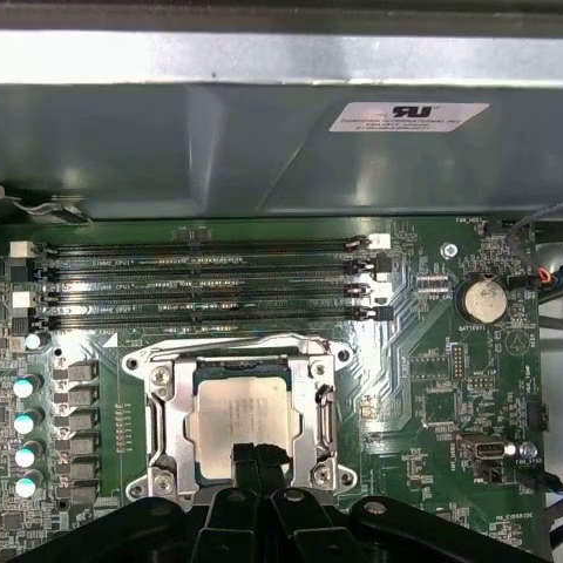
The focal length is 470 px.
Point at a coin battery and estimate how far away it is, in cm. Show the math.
Location: (486, 297)
Endpoints: (455, 299), (507, 299)
Span in pixels = 507 − 455 = 52 px
Physical span ≈ 2.3 cm
Depth = focal length × physical span / span in pixels = 470 × 2.3 / 52 = 20.8 cm
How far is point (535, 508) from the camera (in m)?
0.217
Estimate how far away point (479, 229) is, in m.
0.217
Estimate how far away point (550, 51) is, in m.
0.063
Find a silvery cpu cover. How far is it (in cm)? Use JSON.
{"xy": [169, 426], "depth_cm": 19.9}
